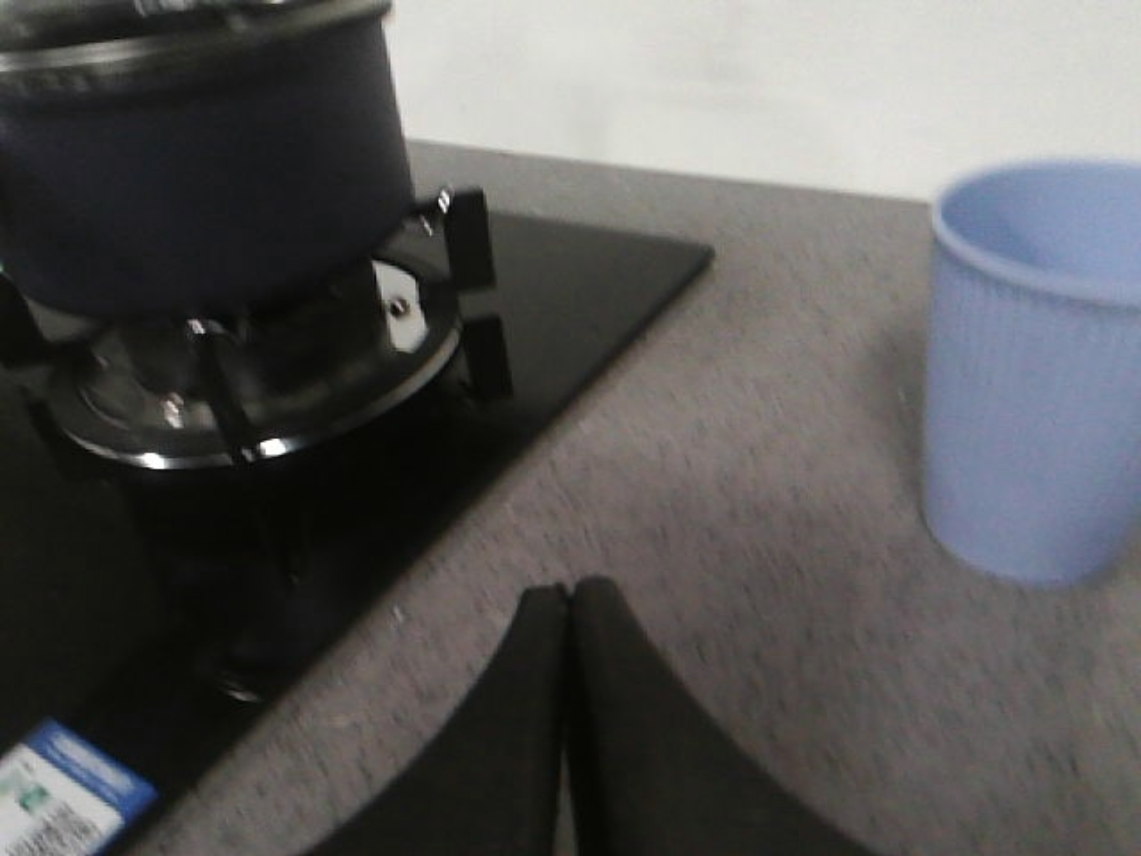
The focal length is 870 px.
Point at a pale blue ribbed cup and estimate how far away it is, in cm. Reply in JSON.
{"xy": [1031, 418], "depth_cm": 21.8}
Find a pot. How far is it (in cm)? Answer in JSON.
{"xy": [204, 156], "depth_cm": 27.7}
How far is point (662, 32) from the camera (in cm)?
51.6
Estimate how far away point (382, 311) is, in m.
0.394
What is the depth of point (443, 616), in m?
0.270
